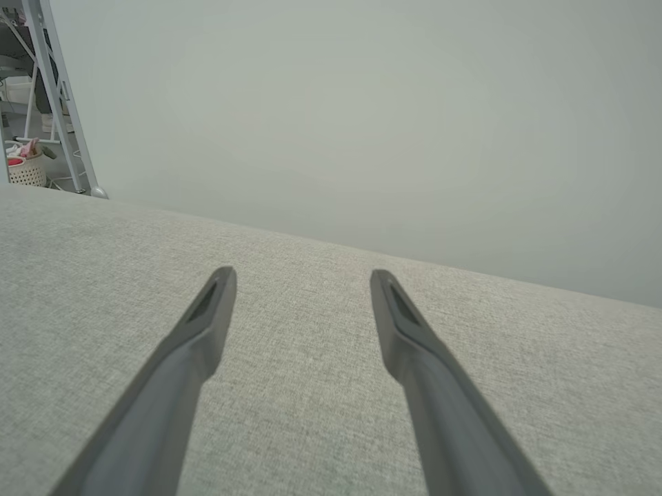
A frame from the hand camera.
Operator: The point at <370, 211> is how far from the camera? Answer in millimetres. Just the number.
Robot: 505
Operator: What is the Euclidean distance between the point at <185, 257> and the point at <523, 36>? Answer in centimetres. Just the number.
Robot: 39.9
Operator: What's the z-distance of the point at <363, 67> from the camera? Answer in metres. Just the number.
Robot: 0.418
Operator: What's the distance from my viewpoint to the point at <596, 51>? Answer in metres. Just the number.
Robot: 0.352
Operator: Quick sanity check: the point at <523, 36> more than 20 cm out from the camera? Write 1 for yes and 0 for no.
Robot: 1
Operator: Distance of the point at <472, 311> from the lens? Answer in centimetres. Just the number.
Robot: 24.2
